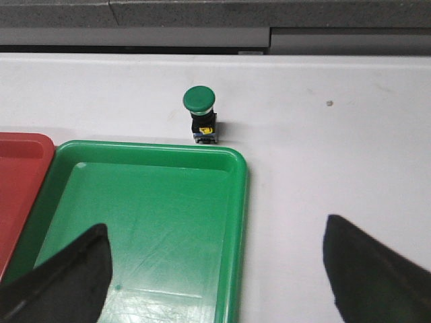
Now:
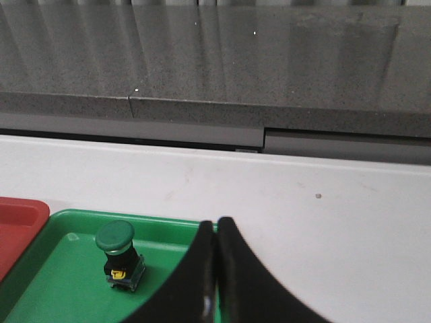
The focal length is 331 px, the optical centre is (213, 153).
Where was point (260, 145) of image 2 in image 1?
[266, 45]
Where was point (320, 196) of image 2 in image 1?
[331, 103]
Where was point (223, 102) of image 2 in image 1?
[221, 0]
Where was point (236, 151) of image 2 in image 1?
[239, 54]
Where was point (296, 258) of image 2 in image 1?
[305, 174]
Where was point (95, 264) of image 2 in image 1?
[110, 193]
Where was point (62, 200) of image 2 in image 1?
[63, 127]
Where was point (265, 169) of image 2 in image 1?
[272, 75]
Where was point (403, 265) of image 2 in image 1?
[411, 174]
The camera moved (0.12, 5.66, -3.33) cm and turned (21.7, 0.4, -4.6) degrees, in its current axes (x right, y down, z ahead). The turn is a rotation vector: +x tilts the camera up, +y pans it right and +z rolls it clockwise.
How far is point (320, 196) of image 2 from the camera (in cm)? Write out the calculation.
Match in image 1: (331, 103)
Lens distortion: small
With the camera's turn undone = (331, 103) rotated by (-21.7, -0.4, 4.6) degrees = (329, 240)
Parallax in y = 240 - 196 = 44 px
Pixels from centre = 240 - 153 = 87 px
Depth = (focal length × move down - pixels from centre × move ahead) / parallax = (331 × 5.66 - 87 × (-3.33)) / 44 = (1873.46 - (-289.71)) / 44 = 2163.17 / 44 = 49.2 cm
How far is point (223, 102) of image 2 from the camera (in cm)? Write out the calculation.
Match in image 1: (221, 0)
Lens distortion: small
With the camera's turn undone = (221, 0) rotated by (-21.7, -0.4, 4.6) degrees = (224, 136)
Parallax in y = 136 - 102 = 34 px
Pixels from centre = 136 - 153 = -17 px
Depth = (focal length × move down - pixels from centre × move ahead) / parallax = (331 × 5.66 - (-17) × (-3.33)) / 34 = (1873.46 - 56.61) / 34 = 1816.85 / 34 = 53.4 cm
